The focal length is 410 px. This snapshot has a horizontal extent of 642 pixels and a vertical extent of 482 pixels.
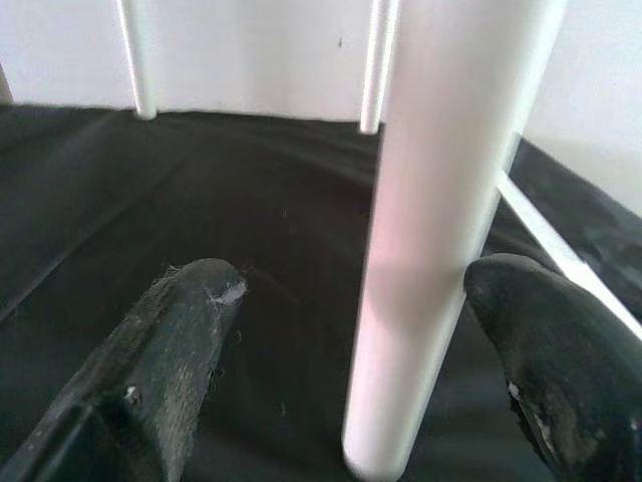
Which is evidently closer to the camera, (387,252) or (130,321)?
(130,321)

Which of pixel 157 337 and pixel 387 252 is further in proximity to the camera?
pixel 387 252

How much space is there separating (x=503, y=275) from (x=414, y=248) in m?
0.02

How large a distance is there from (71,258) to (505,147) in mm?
340

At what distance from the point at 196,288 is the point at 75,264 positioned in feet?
0.97

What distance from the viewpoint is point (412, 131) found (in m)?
0.09

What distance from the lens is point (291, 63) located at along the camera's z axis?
62.7 cm

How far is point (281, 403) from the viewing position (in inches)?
8.55

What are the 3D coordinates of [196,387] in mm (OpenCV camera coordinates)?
(-23, 27, 74)

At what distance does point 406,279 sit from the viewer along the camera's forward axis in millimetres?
101

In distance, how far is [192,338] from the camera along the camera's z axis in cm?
7.3

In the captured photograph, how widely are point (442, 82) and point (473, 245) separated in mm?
40

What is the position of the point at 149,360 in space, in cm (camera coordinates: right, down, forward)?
(-2.6, 1.9, 6.2)

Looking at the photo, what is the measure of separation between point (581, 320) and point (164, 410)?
0.07 metres

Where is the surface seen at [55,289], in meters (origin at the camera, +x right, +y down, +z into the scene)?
(-0.190, 0.038, 0.290)

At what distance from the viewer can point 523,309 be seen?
76mm

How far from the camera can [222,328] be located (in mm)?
87

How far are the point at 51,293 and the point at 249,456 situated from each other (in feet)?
0.64

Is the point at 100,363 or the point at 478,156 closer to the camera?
the point at 100,363

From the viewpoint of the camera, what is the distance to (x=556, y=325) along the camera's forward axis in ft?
0.22

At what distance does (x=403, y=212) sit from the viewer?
9.4 centimetres
